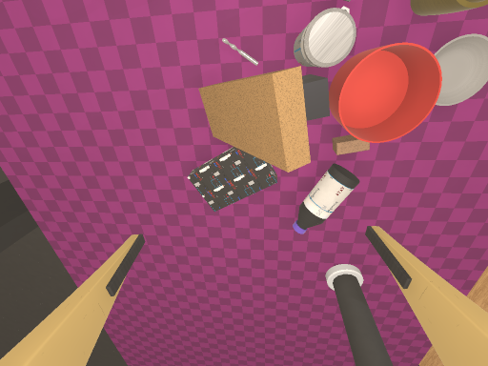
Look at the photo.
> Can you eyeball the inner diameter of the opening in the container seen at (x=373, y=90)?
around 12.5 cm
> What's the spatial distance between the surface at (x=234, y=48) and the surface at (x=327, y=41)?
around 17.5 cm
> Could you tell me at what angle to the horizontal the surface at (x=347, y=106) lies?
around 0 deg
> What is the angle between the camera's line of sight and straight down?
around 29 deg
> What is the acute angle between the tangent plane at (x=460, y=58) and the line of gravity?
around 89 deg
